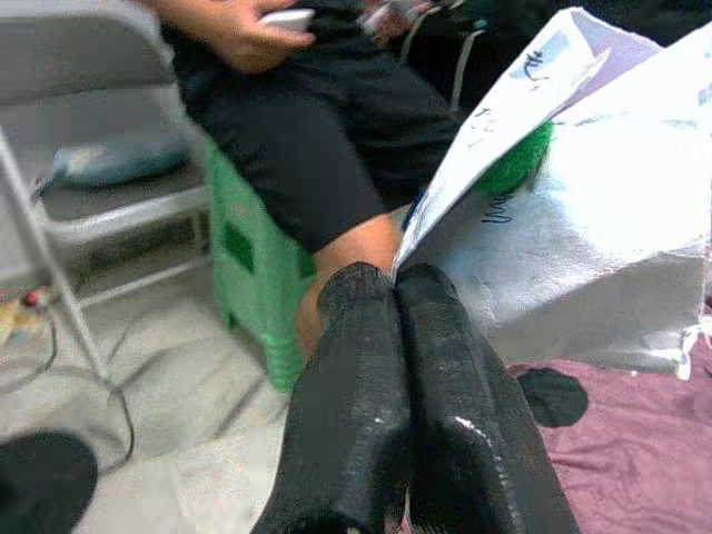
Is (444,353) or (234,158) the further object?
(234,158)

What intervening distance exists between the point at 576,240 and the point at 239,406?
0.995m

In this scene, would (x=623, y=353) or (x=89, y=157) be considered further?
(x=89, y=157)

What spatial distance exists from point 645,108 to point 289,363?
0.957 metres

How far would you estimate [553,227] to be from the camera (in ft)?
0.319

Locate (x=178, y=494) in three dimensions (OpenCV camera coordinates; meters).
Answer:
(-0.331, 0.432, 0.849)

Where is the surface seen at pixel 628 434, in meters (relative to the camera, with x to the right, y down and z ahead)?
(0.253, 0.157, 0.418)

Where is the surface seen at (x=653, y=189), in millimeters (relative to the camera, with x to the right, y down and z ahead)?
(59, -15, 89)

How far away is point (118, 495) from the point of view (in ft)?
2.788

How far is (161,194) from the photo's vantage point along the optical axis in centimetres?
99.6

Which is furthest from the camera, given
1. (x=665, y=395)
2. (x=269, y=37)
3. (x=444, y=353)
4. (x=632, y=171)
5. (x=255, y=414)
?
(x=255, y=414)

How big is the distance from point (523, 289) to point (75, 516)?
996 mm

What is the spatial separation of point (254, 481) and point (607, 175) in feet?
3.005

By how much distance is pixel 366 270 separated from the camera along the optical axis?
9.0cm

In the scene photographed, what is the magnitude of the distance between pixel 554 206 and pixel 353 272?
4.6 cm

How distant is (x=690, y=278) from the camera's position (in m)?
0.086

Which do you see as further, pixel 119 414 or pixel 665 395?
pixel 119 414

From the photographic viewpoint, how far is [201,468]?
88.4 cm

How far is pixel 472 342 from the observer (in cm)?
6.6

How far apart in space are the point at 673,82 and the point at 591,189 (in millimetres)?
26

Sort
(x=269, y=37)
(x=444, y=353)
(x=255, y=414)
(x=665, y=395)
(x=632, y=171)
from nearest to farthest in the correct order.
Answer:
1. (x=444, y=353)
2. (x=632, y=171)
3. (x=665, y=395)
4. (x=269, y=37)
5. (x=255, y=414)

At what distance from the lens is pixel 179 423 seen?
0.961 meters

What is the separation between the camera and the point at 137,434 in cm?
94.5
